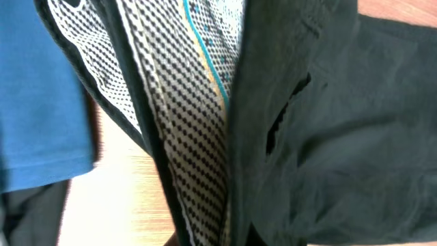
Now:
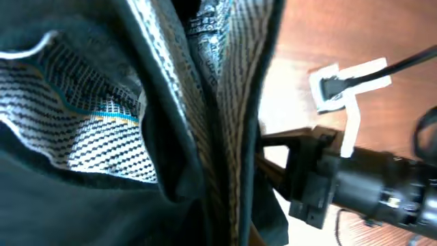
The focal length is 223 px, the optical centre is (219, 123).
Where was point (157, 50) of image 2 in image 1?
moved
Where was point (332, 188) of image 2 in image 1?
out of view
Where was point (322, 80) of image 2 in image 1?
out of view
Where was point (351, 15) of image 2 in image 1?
out of view
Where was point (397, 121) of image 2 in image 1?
out of view
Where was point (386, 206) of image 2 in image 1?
out of view
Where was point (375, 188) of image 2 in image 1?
out of view
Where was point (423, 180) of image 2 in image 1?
out of view
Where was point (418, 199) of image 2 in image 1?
out of view
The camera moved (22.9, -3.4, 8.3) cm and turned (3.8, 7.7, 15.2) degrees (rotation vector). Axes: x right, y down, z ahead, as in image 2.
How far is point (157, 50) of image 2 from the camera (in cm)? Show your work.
Match in image 1: it moved, so can't triangulate
Depth by eye ≈ 8.2 cm
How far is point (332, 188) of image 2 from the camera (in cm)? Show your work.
Match in image 1: out of view, so can't triangulate
Depth by eye ≈ 16.9 cm
